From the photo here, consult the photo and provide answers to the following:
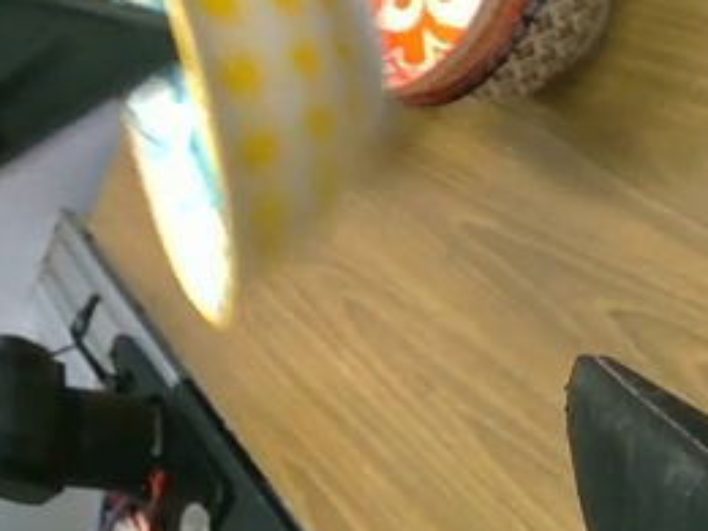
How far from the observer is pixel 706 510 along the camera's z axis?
0.099m

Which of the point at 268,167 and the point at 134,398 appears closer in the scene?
the point at 268,167

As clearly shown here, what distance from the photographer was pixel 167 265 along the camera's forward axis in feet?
2.423

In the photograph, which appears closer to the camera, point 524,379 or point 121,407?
point 524,379

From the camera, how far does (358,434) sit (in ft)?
1.745

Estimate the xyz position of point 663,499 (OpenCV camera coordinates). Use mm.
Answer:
(31, 24, 111)

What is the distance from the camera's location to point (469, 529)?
45.8 cm

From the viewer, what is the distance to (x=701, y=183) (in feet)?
1.301

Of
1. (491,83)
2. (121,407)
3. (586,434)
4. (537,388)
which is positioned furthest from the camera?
(121,407)

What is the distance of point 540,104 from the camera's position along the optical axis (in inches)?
18.53

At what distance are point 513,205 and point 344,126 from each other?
0.779 feet

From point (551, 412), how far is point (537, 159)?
10.9 centimetres

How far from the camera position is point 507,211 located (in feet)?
1.563

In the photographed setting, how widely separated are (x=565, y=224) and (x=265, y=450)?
0.768ft

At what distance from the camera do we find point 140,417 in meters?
0.669

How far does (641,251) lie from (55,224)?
617 mm

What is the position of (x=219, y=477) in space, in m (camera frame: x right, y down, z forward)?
(-0.078, 0.122, 0.618)

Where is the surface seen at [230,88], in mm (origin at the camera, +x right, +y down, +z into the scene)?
(-26, -37, 221)

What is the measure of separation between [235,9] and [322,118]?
32 millimetres

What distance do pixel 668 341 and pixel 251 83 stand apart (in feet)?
0.751

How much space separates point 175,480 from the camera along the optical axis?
65.6 cm

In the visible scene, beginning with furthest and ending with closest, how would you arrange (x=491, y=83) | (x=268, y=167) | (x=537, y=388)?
(x=537, y=388), (x=491, y=83), (x=268, y=167)
